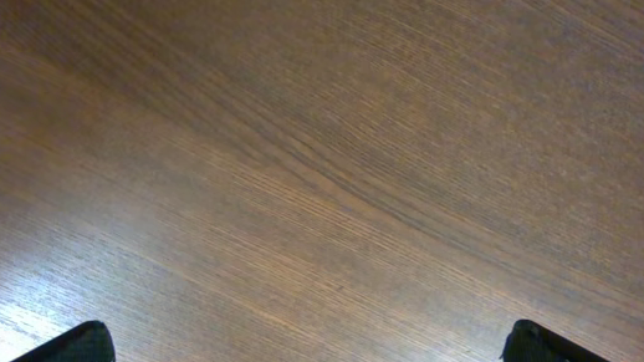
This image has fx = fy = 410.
**Checking: how far is point (621,305) from my camera right now in mm? Just the number.**
291

**What's the depth of point (443,116) in this frame in mm? Just the number.**
277

**How far from the camera would you say point (519,225) is in mm? Just the number.**
285

**the camera and point (446,284) less than 130 millimetres apart?**
No

